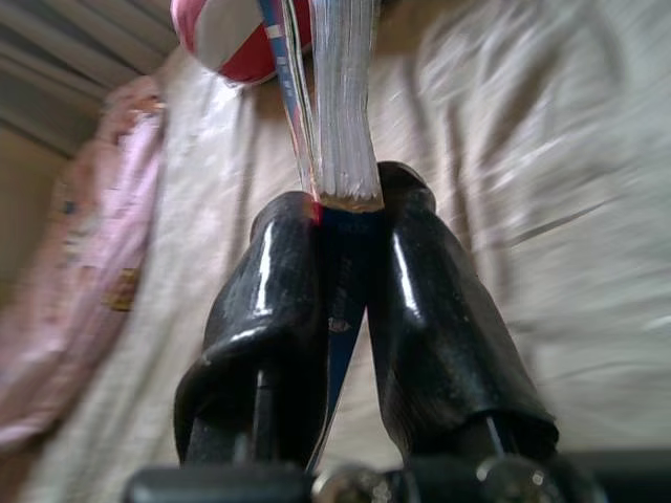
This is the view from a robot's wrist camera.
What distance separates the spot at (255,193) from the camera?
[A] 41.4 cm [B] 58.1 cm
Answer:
[B]
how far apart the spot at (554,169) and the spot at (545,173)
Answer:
0.6 cm.
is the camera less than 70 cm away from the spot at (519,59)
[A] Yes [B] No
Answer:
[A]
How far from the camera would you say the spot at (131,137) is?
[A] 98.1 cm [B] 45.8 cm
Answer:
[A]
